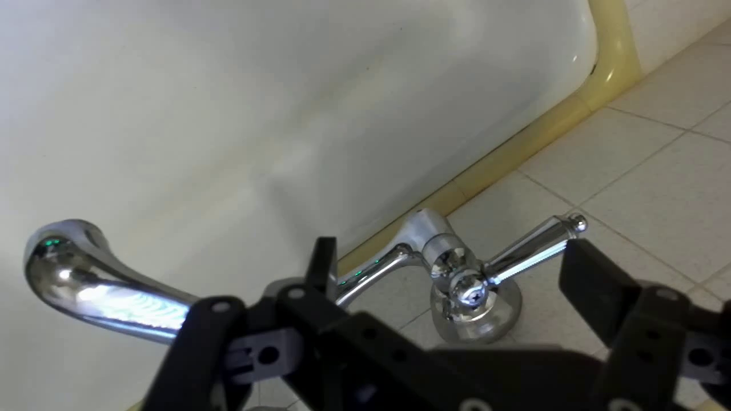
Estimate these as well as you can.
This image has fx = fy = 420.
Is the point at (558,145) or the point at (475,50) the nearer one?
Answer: point at (558,145)
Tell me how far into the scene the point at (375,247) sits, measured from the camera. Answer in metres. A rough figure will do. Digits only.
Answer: 0.44
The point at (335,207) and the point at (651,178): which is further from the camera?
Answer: point at (335,207)
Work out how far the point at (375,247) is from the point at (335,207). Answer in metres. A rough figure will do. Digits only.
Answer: 0.13
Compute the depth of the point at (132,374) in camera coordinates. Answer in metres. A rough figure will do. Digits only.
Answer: 0.52
